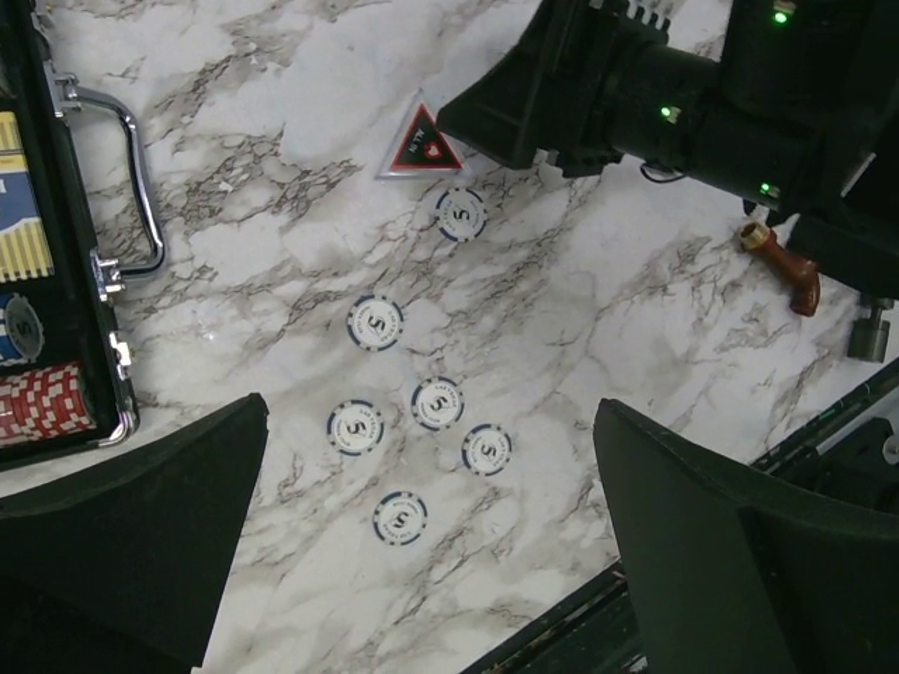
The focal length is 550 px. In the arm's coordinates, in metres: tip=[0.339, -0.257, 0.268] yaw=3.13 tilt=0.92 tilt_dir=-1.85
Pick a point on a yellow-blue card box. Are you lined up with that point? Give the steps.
Yellow-blue card box: at (17, 211)
Going straight down, the gripper lands at: (330, 370)
Error right in the image ~ -0.174 m
Error up in the image ~ 0.093 m
Image right, in the arm's axes = (cos(yaw), sin(yaw)) = (cos(3.13), sin(3.13)) = (-1.000, 0.012)
Image up, in the arm's axes = (-sin(yaw), cos(yaw)) = (-0.012, -1.000)
Move = error right * image right + error up * image up = -0.174 * (-1.000, 0.012) + 0.093 * (-0.012, -1.000) = (0.173, -0.095) m
Goal = tip + move = (0.339, -0.257) + (0.173, -0.095) = (0.512, -0.352) m
Length of the move = sqrt(0.173**2 + (-0.095)**2) = 0.197 m
Lined up (within 0.02 m)? 0.197 >= 0.02, so no
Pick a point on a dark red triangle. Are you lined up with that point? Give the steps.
Dark red triangle: at (420, 142)
Going straight down, the gripper lands at: (330, 370)
Error right in the image ~ 0.061 m
Error up in the image ~ 0.161 m
Image right, in the arm's axes = (cos(yaw), sin(yaw)) = (cos(3.13), sin(3.13)) = (-1.000, 0.012)
Image up, in the arm's axes = (-sin(yaw), cos(yaw)) = (-0.012, -1.000)
Move = error right * image right + error up * image up = 0.061 * (-1.000, 0.012) + 0.161 * (-0.012, -1.000) = (-0.063, -0.160) m
Goal = tip + move = (0.339, -0.257) + (-0.063, -0.160) = (0.276, -0.417) m
Length of the move = sqrt((-0.063)**2 + (-0.160)**2) = 0.172 m
Lined up (within 0.02 m)? 0.172 >= 0.02, so no
